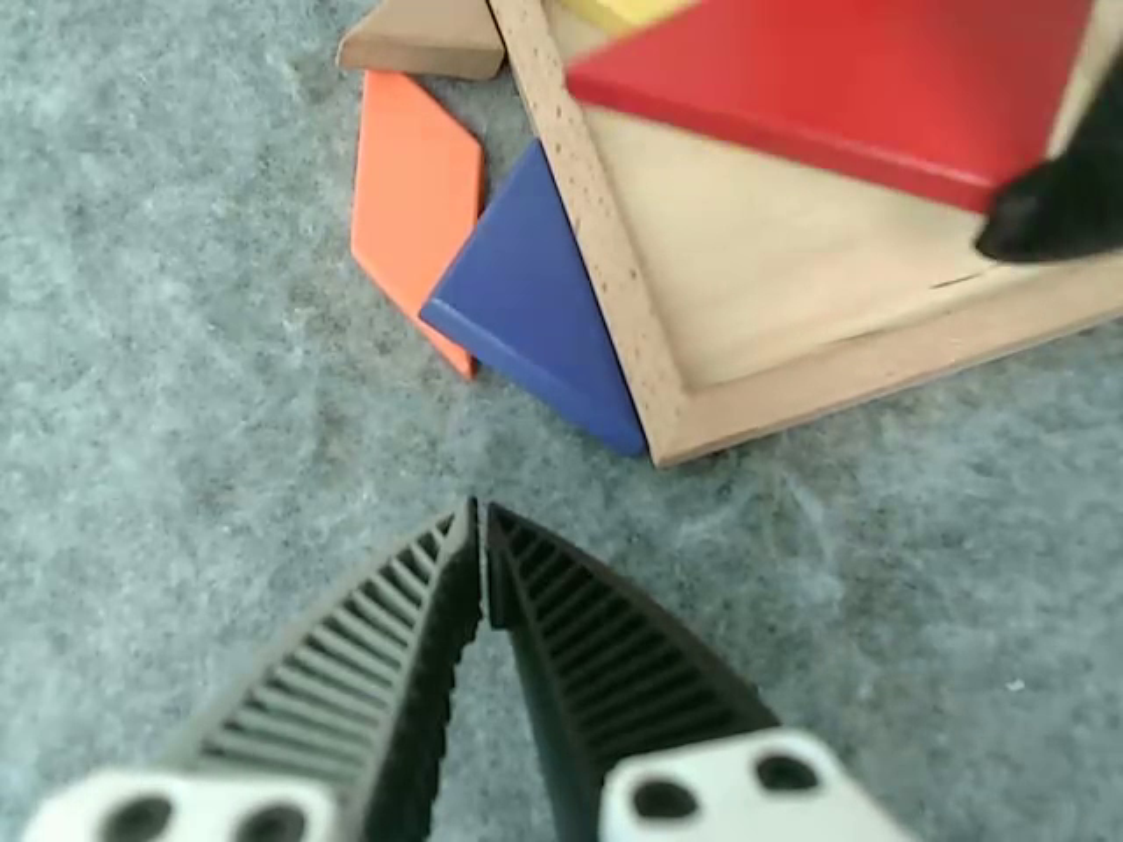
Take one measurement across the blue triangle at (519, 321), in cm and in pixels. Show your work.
Real size ~ 2.4 cm
Edge pixels: (458, 343), (594, 295)
Size in pixels = sqrt((594 - 458)**2 + (343 - 295)**2) = 144 px
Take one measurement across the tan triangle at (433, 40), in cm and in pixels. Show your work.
Real size ~ 3.0 cm
Edge pixels: (343, 40), (500, 40)
Size in pixels = 500 - 343 = 157 px
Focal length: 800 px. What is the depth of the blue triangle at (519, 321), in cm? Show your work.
Depth = focal length * real size / size in pixels = 800 * 2.4 / 144 = 13.3 cm
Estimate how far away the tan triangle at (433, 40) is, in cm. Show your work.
Depth = focal length * real size / size in pixels = 800 * 3.0 / 157 = 15.3 cm
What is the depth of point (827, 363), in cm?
13.1
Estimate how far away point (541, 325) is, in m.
0.134
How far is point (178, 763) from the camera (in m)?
0.077
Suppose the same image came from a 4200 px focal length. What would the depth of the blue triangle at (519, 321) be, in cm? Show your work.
Depth = focal length * real size / size in pixels = 4200 * 2.4 / 144 = 70.0 cm
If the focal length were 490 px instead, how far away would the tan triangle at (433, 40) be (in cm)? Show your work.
Depth = focal length * real size / size in pixels = 490 * 3.0 / 157 = 9.4 cm
